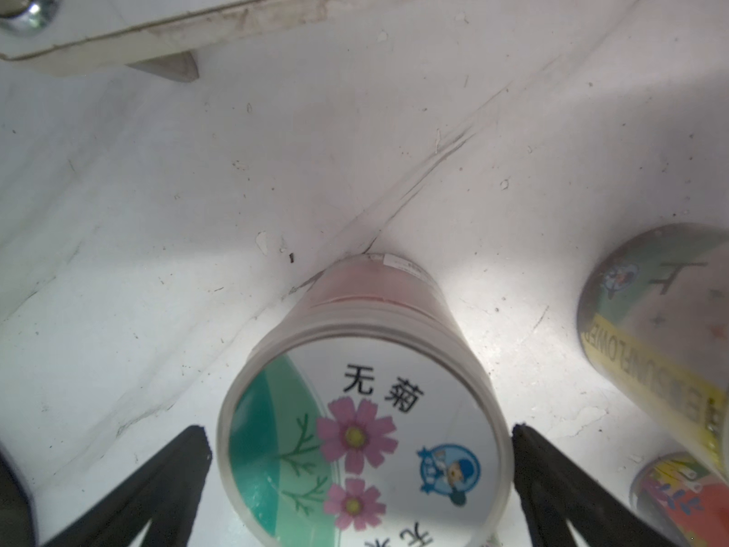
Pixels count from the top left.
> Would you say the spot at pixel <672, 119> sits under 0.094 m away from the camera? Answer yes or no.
No
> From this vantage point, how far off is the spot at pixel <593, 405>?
About 0.17 m.
